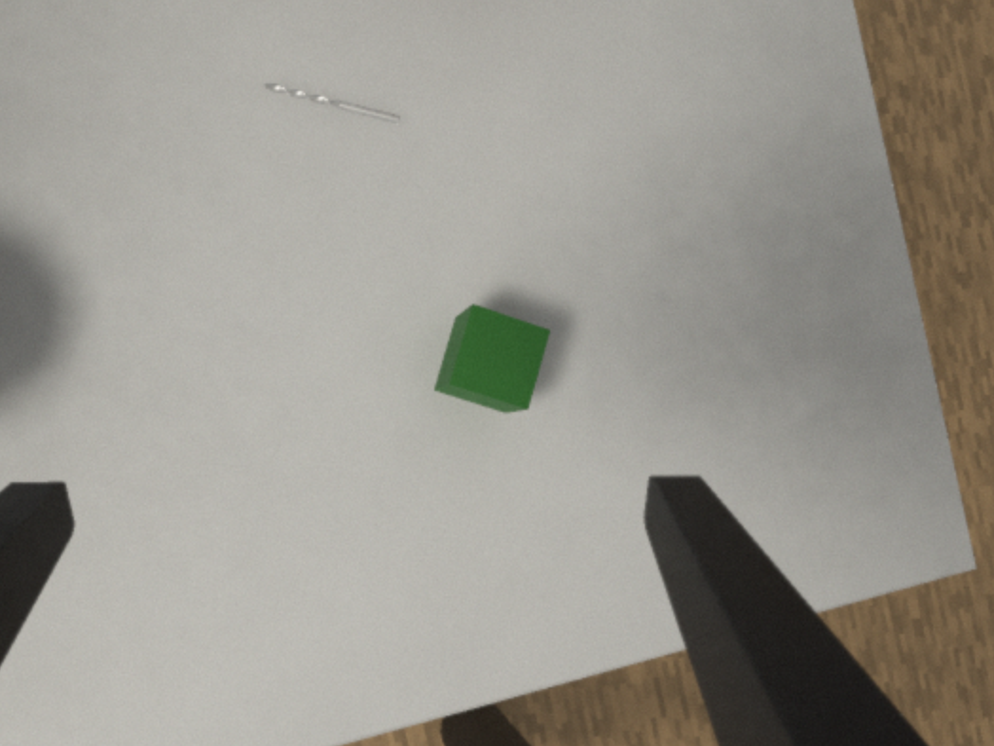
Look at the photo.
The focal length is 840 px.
What's the spacing between the jaw tips and the drill bit?
The fingertips are 29.1 cm from the drill bit.
Is the block on the gripper's right or left side?
Right, as far as I can tell.
For alignment with the surface at (122, 194), is a left correction of the hand required?
yep
Report the depth value at the block.
Close to 34.0 cm.
What's the left-right separation from the fingertips to the surface at (65, 688)?
13.5 cm left.
Estimate the camera's range to the surface at (122, 194).
Depth: 34.9 cm.
